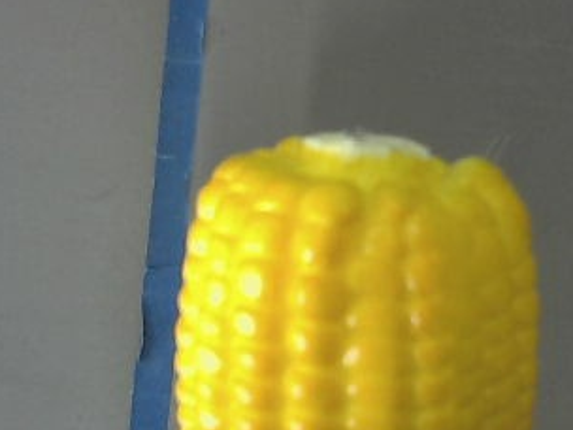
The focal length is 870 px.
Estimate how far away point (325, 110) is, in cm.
22.5
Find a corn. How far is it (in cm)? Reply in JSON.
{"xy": [359, 323], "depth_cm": 10.8}
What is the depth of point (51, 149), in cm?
22.8
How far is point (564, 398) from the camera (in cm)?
23.4
